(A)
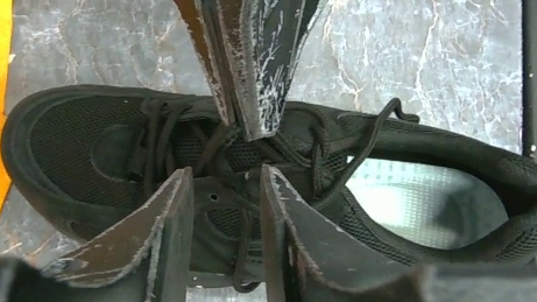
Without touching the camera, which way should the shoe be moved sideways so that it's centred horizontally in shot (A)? left
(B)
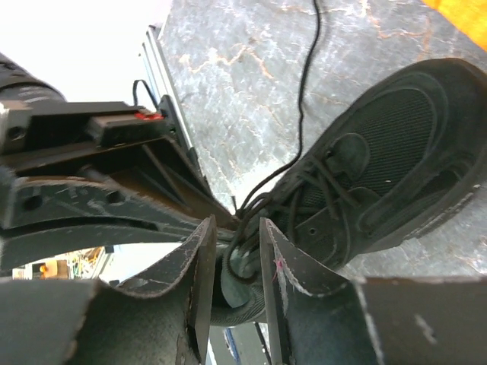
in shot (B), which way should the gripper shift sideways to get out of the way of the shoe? left
